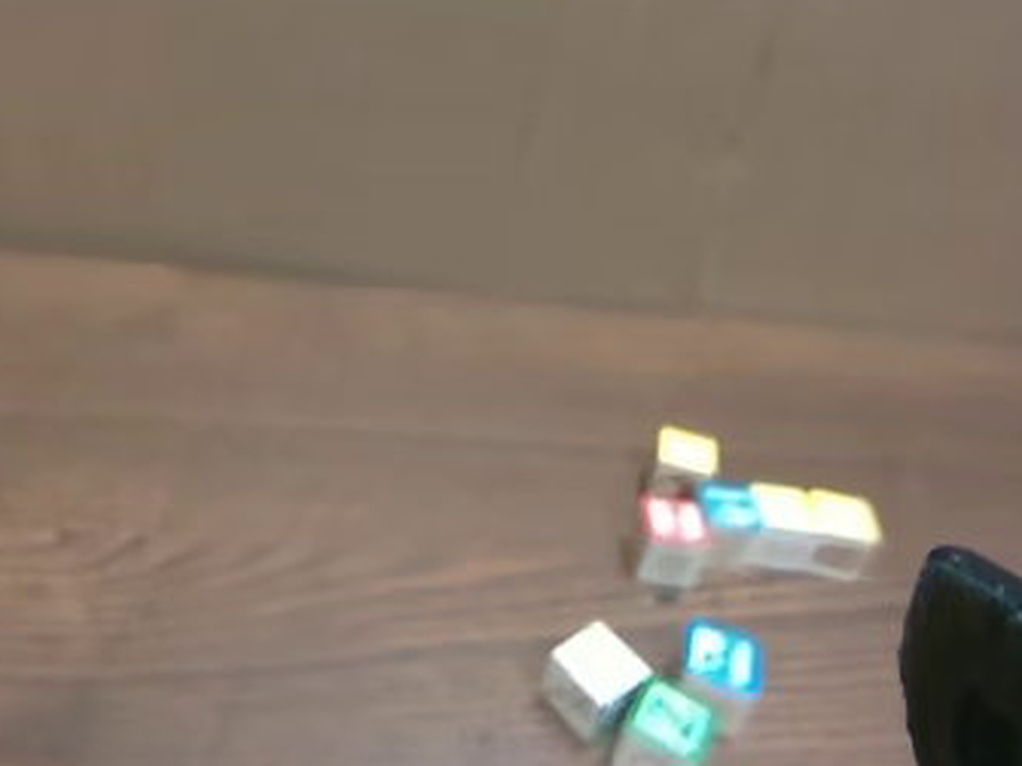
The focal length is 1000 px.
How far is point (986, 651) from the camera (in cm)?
7.7
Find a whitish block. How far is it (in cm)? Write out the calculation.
Location: (596, 672)
Edge pixels: (558, 714), (627, 645)
Size in pixels = √((627 - 558)² + (714 - 645)²) = 98 px
Actual size ≈ 4.1 cm
Distance from the camera = focal length × actual size / size in pixels = 1000 × 4.1 / 98 = 41.8 cm
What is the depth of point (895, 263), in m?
0.725
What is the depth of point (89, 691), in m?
0.400
